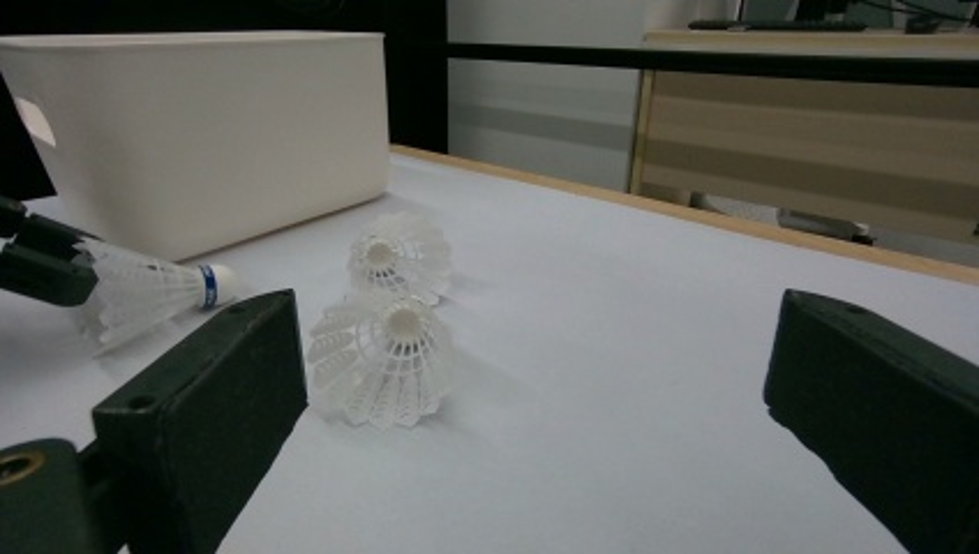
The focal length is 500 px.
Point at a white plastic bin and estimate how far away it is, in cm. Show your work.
Pixel: (208, 132)
Opposite edges: (192, 35), (196, 252)
Apparent size = √((196 - 192)² + (252 - 35)²) = 217 px
Physical size ≈ 14.7 cm
Depth = focal length · physical size / apparent size = 500 · 14.7 / 217 = 33.9 cm
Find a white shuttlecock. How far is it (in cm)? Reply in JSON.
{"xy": [365, 370], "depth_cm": 25.1}
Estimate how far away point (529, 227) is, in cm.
42.7
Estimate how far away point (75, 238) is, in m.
0.274
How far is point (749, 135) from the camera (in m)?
1.324
